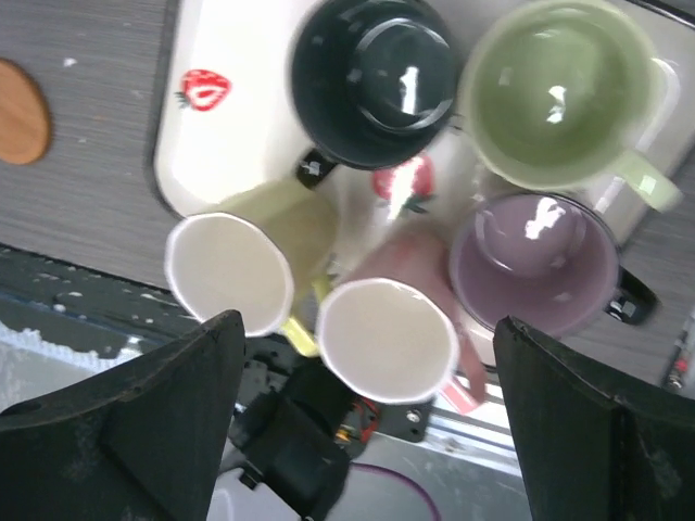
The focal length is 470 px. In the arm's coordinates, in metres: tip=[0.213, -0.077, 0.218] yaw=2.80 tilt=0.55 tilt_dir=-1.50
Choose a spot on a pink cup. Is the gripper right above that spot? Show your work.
Pink cup: at (391, 333)
Spot straight below the gripper: (441, 187)
Offset right in the picture ≈ -0.014 m
Offset up in the picture ≈ -0.063 m
Picture right, in the arm's axes = (cos(yaw), sin(yaw)) = (cos(2.80), sin(2.80)) = (-0.942, 0.335)
Picture up, in the arm's axes = (-sin(yaw), cos(yaw)) = (-0.335, -0.942)
Move = offset right × picture right + offset up × picture up = -0.014 × (-0.942, 0.335) + (-0.063) × (-0.335, -0.942) = (0.034, 0.055) m
Target = tip + move = (0.213, -0.077) + (0.034, 0.055) = (0.247, -0.022) m
Length of the move = √(0.034² + 0.055²) = 0.065 m
Lined up (within 0.02 m)? 0.065 ≥ 0.02, so no
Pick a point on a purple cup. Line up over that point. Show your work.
Purple cup: at (538, 271)
Spot straight below the gripper: (441, 187)
Offset right in the picture ≈ 0.070 m
Offset up in the picture ≈ -0.046 m
Picture right, in the arm's axes = (cos(yaw), sin(yaw)) = (cos(2.80), sin(2.80)) = (-0.942, 0.335)
Picture up, in the arm's axes = (-sin(yaw), cos(yaw)) = (-0.335, -0.942)
Move = offset right × picture right + offset up × picture up = 0.070 × (-0.942, 0.335) + (-0.046) × (-0.335, -0.942) = (-0.051, 0.067) m
Target = tip + move = (0.213, -0.077) + (-0.051, 0.067) = (0.162, -0.010) m
Length of the move = √((-0.051)² + 0.067²) = 0.084 m
Lined up before the move (within 0.02 m)? 0.084 ≥ 0.02, so no
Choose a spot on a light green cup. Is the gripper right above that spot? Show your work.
Light green cup: at (560, 86)
Spot straight below the gripper: (441, 187)
Offset right in the picture ≈ 0.072 m
Offset up in the picture ≈ 0.070 m
Picture right, in the arm's axes = (cos(yaw), sin(yaw)) = (cos(2.80), sin(2.80)) = (-0.942, 0.335)
Picture up, in the arm's axes = (-sin(yaw), cos(yaw)) = (-0.335, -0.942)
Move = offset right × picture right + offset up × picture up = 0.072 × (-0.942, 0.335) + 0.070 × (-0.335, -0.942) = (-0.091, -0.042) m
Target = tip + move = (0.213, -0.077) + (-0.091, -0.042) = (0.122, -0.119) m
Length of the move = √((-0.091)² + (-0.042)²) = 0.100 m
Lined up (within 0.02 m)? 0.100 ≥ 0.02, so no
